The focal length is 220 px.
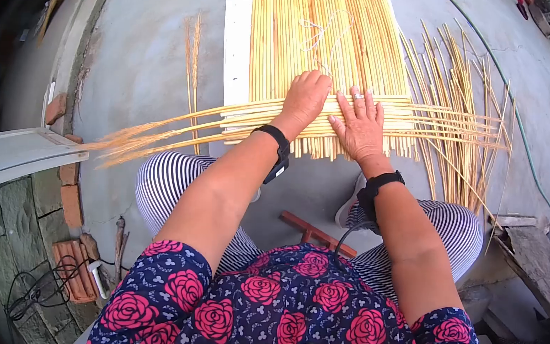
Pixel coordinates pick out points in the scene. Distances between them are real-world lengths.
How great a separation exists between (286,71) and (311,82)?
0.283 ft

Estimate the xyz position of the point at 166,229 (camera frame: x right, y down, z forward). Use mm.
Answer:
(-120, 59, 213)

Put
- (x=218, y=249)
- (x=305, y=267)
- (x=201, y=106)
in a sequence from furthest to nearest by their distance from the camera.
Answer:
(x=201, y=106) > (x=305, y=267) > (x=218, y=249)

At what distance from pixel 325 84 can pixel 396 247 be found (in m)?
0.31

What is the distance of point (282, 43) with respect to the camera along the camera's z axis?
0.43 metres

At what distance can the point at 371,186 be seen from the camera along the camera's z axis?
1.171 feet

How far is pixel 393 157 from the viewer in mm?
728

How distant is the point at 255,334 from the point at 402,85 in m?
0.55

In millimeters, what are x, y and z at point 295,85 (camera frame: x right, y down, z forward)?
(38, -171, 407)

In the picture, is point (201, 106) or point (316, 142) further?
point (201, 106)

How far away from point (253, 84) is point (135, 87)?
608mm

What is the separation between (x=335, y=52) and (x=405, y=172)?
529 millimetres

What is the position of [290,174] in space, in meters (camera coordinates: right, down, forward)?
(0.052, 0.007, 0.734)

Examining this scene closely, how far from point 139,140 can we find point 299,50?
17.07 inches

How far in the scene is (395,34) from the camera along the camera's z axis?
410 mm

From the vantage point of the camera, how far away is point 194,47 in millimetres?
664

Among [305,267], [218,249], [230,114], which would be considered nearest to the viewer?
[218,249]

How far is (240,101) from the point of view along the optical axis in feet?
1.52

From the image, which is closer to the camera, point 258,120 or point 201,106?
point 258,120

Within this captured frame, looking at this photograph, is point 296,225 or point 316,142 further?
point 296,225

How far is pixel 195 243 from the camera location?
200mm

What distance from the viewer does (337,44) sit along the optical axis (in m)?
0.42

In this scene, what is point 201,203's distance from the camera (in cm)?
23.1
